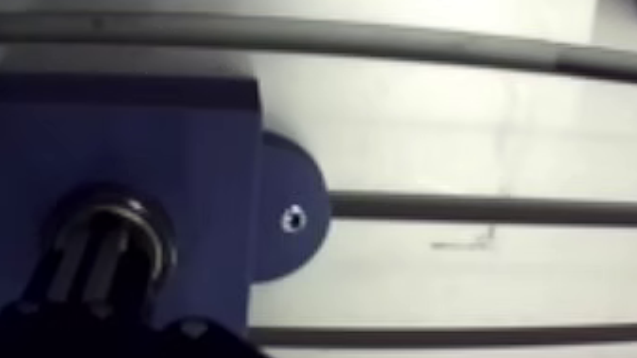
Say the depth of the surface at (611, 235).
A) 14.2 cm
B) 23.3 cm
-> B) 23.3 cm
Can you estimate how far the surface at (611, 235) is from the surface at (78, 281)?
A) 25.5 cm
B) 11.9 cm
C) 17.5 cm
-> C) 17.5 cm
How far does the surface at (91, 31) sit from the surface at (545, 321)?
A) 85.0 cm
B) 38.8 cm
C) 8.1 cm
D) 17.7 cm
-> D) 17.7 cm
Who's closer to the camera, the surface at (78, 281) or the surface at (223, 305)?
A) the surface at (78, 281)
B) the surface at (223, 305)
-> A) the surface at (78, 281)
